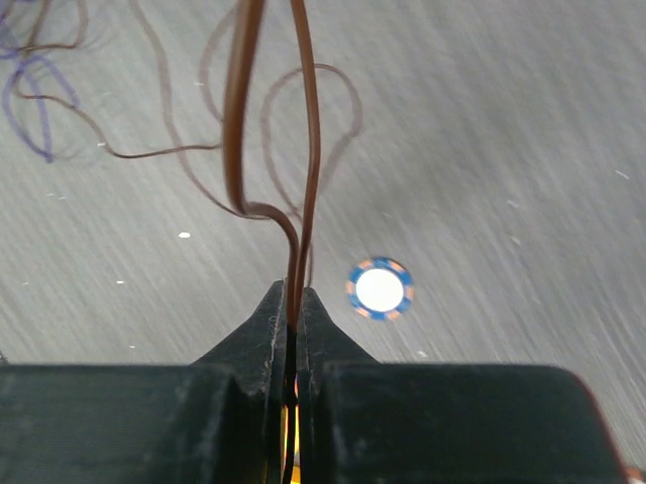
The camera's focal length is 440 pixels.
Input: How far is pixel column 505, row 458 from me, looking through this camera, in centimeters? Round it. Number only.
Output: 3
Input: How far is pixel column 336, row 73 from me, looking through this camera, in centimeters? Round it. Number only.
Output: 25
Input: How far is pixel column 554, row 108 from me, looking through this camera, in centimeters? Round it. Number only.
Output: 24
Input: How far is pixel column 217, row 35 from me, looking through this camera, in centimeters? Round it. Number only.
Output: 26
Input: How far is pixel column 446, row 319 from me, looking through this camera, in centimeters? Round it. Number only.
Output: 28
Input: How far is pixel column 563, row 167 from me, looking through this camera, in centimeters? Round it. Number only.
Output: 25
